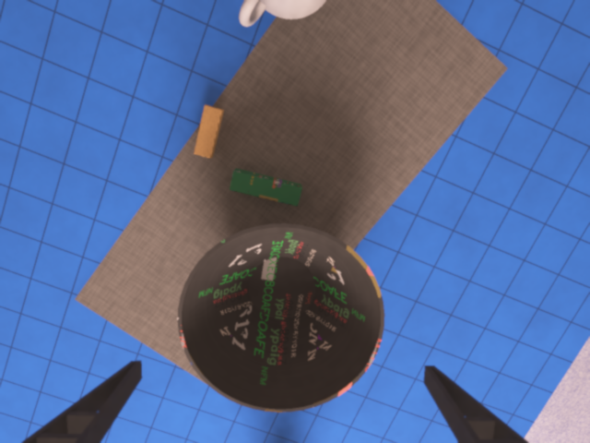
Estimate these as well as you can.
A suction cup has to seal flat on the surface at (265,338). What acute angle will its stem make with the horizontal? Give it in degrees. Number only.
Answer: 38
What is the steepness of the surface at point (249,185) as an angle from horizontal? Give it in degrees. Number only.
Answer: 0
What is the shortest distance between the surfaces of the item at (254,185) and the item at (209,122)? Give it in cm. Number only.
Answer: 2.8
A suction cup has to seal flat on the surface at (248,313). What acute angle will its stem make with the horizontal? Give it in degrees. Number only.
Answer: 39
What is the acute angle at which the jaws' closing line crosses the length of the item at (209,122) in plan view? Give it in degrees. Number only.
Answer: 76
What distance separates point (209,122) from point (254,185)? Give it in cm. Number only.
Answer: 8.2
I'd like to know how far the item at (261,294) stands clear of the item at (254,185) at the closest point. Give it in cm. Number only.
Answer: 3.5
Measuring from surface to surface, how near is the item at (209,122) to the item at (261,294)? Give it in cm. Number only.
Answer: 9.9
